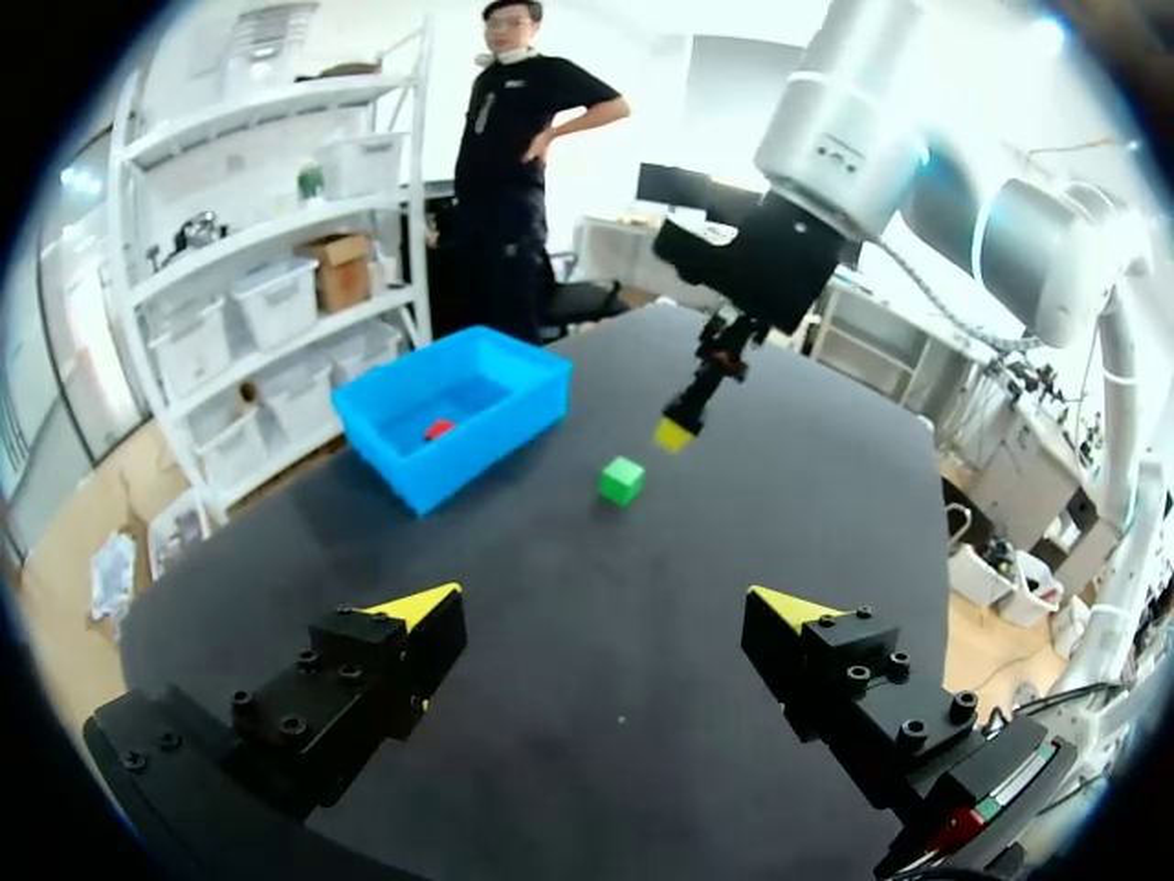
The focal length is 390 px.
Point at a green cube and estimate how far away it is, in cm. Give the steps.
Pixel: (622, 481)
Opposite edges: (609, 500), (633, 460)
Size in the image = √((633 − 609)² + (500 − 460)²) = 47 px
Real size ≈ 4.4 cm
Distance from the camera = focal length × real size / size in the image = 390 × 4.4 / 47 = 36.5 cm
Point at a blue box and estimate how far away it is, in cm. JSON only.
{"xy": [443, 468], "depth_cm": 32.7}
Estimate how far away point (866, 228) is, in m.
0.150
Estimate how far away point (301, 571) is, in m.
0.253
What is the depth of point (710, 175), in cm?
233.8
